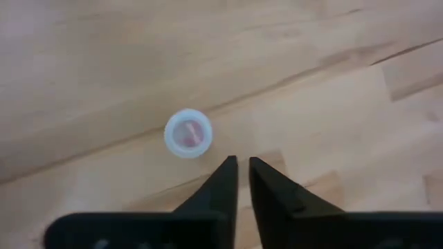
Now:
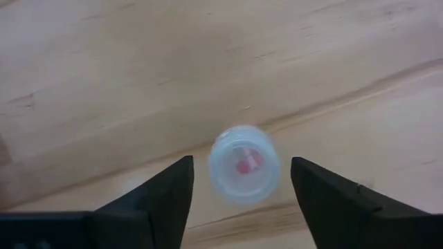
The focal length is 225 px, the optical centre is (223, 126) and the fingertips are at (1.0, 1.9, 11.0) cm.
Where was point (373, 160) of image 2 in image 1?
[282, 134]
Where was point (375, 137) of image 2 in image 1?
[282, 119]
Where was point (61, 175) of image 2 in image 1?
[26, 160]
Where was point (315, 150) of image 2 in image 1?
[242, 129]
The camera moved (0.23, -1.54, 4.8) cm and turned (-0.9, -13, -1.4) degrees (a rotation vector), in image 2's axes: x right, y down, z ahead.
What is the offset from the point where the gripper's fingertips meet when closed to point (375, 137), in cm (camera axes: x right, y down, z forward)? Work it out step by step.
Match in image 1: (282, 119)
Lens distortion: small
Without the rotation = (282, 119) rotated by (0.9, 13, 1.4) degrees = (341, 117)
Shift in x = 341 - 375 = -34 px
Pixels from centre = 341 - 223 = 118 px
Depth = (focal length * move right - pixels from centre * move ahead) / shift = (225 * 0.23 - 118 * 4.8) / (-34) = (51.75 - 566.4) / (-34) = -514.65 / (-34) = 15.1 cm
Right of the camera = (x - centre x) * depth / focal length = (375 - 223) * 15.1 / 225 = 10.2 cm
Down from the camera = (y - centre y) * depth / focal length = (137 - 126) * 15.1 / 225 = 0.7 cm
Offset = (right, down, depth) - fingertips = (10.2, 0.7, 15.1) - (1.0, 1.9, 11.0) = (9.2, -1.2, 4.1) cm
Between the fingers? no
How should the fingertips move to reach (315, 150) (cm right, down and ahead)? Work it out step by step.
Match in image 1: (242, 129)
Lens distortion: small
Without the rotation = (242, 129) rotated by (0.9, 13, 1.4) degrees = (295, 127)
Shift in y = 127 - 150 = -23 px
Pixels from centre = 127 - 126 = 1 px
Depth = (focal length * move down - pixels from centre * move ahead) / shift = (225 * (-1.54) - 1 * 4.8) / (-23) = (-346.5 - 4.8) / (-23) = -351.3 / (-23) = 15.3 cm
Right of the camera = (x - centre x) * depth / focal length = (315 - 223) * 15.3 / 225 = 6.3 cm
Down from the camera = (y - centre y) * depth / focal length = (150 - 126) * 15.3 / 225 = 1.6 cm
Offset = (right, down, depth) - fingertips = (6.3, 1.6, 15.3) - (1.0, 1.9, 11.0) = (5.3, -0.3, 4.3) cm
Between the fingers? no
